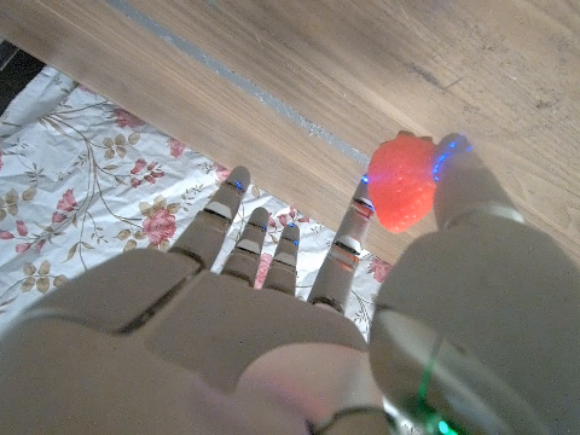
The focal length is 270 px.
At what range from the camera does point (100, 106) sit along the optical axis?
524mm

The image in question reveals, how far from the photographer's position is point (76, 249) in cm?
46.3

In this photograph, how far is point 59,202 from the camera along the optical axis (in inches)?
18.75

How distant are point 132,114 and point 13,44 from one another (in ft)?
0.654

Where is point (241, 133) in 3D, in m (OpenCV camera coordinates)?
(-0.067, -0.107, 0.384)

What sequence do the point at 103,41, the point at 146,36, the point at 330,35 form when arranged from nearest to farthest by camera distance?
the point at 330,35, the point at 146,36, the point at 103,41

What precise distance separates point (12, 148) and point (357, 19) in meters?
0.575

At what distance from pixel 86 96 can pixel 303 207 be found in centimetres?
43.6

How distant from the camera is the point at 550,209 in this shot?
239 millimetres

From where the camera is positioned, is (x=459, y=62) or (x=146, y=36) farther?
(x=146, y=36)

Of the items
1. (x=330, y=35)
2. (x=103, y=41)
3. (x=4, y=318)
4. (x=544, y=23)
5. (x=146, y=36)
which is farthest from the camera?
(x=4, y=318)

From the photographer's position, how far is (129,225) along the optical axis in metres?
0.487

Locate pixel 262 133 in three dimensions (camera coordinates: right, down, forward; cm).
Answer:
(-3.4, -10.0, 35.9)

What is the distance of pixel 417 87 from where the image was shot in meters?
0.202

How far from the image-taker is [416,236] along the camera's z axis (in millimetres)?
407

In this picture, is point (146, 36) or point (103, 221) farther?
point (103, 221)

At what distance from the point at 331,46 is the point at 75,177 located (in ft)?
1.608

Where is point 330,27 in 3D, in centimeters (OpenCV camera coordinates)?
(3.0, -12.5, 19.6)

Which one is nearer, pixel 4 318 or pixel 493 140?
pixel 493 140

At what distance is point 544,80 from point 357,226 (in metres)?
0.142

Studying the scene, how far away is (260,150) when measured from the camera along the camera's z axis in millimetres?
403

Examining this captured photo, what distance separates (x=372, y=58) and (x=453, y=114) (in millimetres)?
74

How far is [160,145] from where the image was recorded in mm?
523
